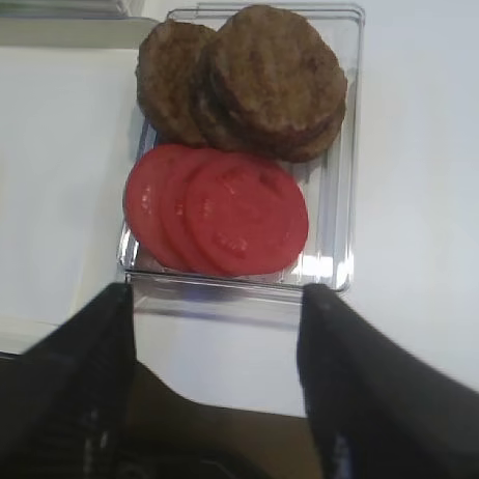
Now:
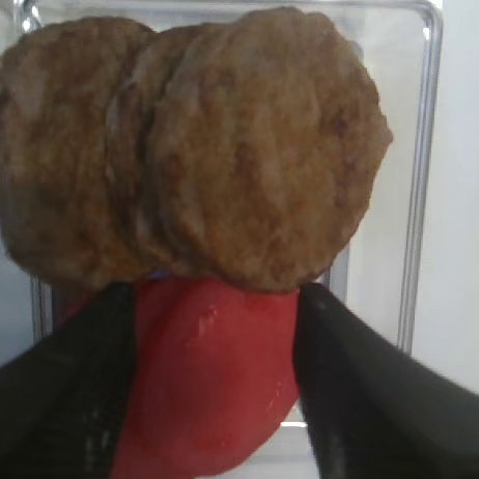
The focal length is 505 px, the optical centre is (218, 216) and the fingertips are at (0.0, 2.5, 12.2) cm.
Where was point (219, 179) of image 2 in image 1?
[239, 58]
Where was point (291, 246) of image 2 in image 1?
[279, 108]
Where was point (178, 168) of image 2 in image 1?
[220, 45]
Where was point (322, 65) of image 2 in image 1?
[300, 34]
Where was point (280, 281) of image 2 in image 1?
[271, 122]
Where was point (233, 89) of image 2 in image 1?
[250, 26]
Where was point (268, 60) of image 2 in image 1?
[269, 20]
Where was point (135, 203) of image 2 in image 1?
[201, 88]
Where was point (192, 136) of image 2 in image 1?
[228, 35]
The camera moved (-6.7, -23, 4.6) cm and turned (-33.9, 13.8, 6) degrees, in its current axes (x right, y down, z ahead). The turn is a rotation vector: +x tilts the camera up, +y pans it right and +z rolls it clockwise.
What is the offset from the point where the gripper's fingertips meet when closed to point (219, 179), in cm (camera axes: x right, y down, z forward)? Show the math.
Same point in image 1: (239, 58)
Lens distortion: small
Without the rotation = (239, 58) rotated by (33.9, -13.8, -6) degrees = (41, -424)
Parallax in y = -424 - 179 = -603 px
Pixels from centre = -424 - 216 = -640 px
Depth = (focal length · move down - pixels from centre · move ahead) / parallax = (505 · (-23) - (-640) · 4.6) / (-603) = (-11615 - (-2944)) / (-603) = -8671 / (-603) = 14.4 cm
Right of the camera = (x - centre x) · depth / focal length = (219 - 218) · 14.4 / 505 = 0.0 cm
Down from the camera = (y - centre y) · depth / focal length = (179 - 216) · 14.4 / 505 = -1.1 cm
From the fingertips = (right, down, depth) - fingertips = (0.0, -1.1, 14.4) - (0.0, 2.5, 12.2) = (0.0, -3.6, 2.2) cm
Would closing now pinch that exact spot? no
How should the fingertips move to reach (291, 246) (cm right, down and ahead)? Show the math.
Same point in image 1: (279, 108)
Lens distortion: small
Without the rotation = (279, 108) rotated by (33.9, -13.8, -6) degrees = (115, -310)
Parallax in y = -310 - 246 = -556 px
Pixels from centre = -310 - 216 = -526 px
Depth = (focal length · move down - pixels from centre · move ahead) / parallax = (505 · (-23) - (-526) · 4.6) / (-556) = (-11615 - (-2419.6)) / (-556) = -9195.4 / (-556) = 16.5 cm
Right of the camera = (x - centre x) · depth / focal length = (291 - 218) · 16.5 / 505 = 2.4 cm
Down from the camera = (y - centre y) · depth / focal length = (246 - 216) · 16.5 / 505 = 1.0 cm
From the fingertips = (right, down, depth) - fingertips = (2.4, 1.0, 16.5) - (0.0, 2.5, 12.2) = (2.4, -1.5, 4.3) cm
Would closing now pinch that exact spot? no
